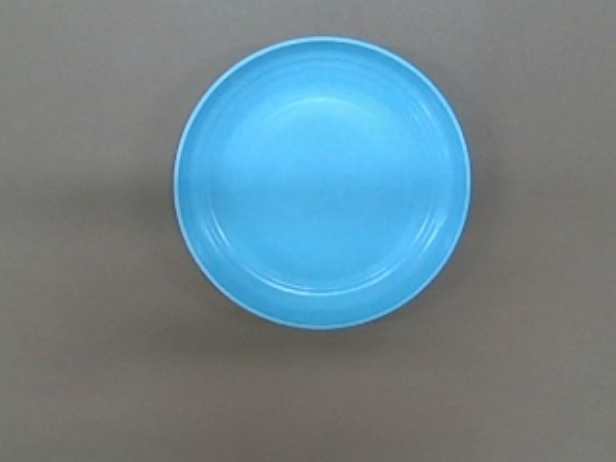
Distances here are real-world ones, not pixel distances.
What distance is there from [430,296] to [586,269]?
11.4 centimetres

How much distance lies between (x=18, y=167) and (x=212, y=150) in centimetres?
13.6

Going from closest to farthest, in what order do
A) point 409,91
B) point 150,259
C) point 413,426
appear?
point 409,91
point 150,259
point 413,426

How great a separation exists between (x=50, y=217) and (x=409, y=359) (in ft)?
0.919

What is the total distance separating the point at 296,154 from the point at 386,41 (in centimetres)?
9.5

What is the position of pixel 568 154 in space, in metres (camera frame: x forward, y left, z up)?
(0.522, -0.180, 0.052)

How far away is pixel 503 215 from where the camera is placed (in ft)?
1.742

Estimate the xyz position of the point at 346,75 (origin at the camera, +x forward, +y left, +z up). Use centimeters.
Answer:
(49.5, -2.5, 10.1)

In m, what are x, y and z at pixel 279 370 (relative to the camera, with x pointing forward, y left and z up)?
(0.554, 0.022, -0.106)

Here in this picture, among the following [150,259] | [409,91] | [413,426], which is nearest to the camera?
[409,91]

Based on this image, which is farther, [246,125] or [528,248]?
[528,248]

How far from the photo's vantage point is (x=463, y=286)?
0.543m

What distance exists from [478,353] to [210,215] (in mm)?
225

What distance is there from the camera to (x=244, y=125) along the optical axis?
502mm

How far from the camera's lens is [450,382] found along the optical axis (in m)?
0.561

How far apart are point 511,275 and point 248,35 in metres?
0.250

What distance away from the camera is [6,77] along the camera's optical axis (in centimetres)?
49.4

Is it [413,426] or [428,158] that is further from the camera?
[413,426]

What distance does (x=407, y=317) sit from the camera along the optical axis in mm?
547

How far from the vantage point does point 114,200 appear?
1.699ft

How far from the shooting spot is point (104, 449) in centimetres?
56.5

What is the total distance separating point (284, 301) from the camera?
1.725 feet

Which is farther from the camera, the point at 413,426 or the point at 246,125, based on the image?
the point at 413,426
